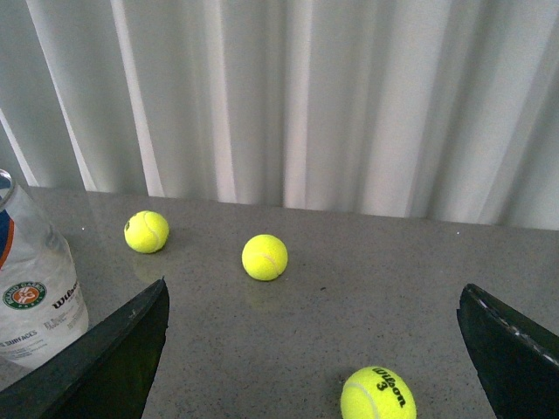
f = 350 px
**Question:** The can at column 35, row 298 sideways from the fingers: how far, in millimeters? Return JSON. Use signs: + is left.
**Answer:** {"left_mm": 223}

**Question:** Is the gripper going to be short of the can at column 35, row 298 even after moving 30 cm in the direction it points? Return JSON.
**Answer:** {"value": false}

